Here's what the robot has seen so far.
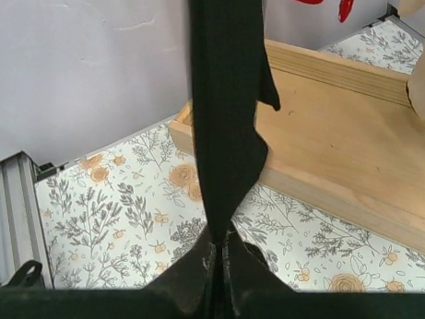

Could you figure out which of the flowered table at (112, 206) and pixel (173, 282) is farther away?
the flowered table at (112, 206)
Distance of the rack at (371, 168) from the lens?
approximately 19.7 inches
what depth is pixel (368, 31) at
approximately 26.8 inches
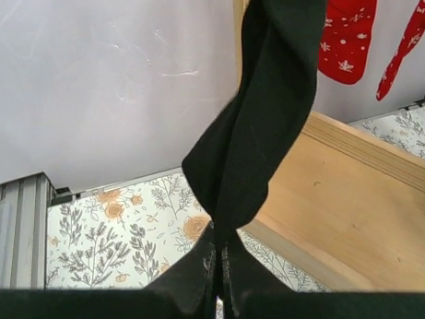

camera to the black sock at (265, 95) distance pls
approximately 4.3 inches
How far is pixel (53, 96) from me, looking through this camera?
approximately 21.3 inches
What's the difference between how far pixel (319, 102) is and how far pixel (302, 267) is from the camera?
approximately 7.9 inches
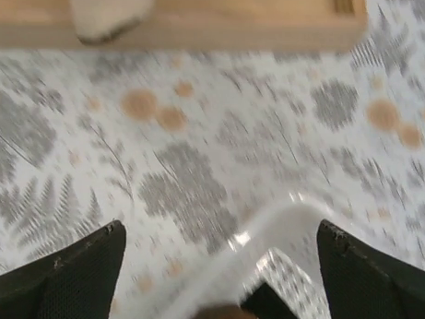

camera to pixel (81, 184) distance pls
approximately 15.7 inches
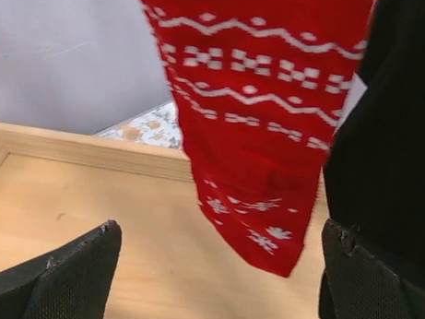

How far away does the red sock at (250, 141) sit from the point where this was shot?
approximately 5.7 inches
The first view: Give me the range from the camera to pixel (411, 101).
approximately 21.1 inches
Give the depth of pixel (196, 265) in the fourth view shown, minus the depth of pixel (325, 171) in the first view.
-3.9 inches
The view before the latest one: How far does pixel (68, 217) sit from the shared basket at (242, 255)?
approximately 7.5 inches
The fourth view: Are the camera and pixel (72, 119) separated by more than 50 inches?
no
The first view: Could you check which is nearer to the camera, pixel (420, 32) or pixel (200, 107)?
pixel (200, 107)
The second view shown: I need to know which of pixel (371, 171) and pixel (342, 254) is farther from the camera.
pixel (371, 171)
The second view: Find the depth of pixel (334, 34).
approximately 18.4 inches
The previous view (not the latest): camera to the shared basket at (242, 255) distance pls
approximately 15.0 inches
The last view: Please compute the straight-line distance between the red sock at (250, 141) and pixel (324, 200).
approximately 14.0 inches
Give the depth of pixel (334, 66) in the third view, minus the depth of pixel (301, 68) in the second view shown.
13.4 inches
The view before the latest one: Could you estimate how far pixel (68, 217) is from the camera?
approximately 15.3 inches
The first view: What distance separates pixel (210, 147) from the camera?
approximately 4.2 inches
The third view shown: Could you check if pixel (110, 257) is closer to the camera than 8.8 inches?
yes
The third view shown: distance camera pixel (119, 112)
approximately 16.6 inches
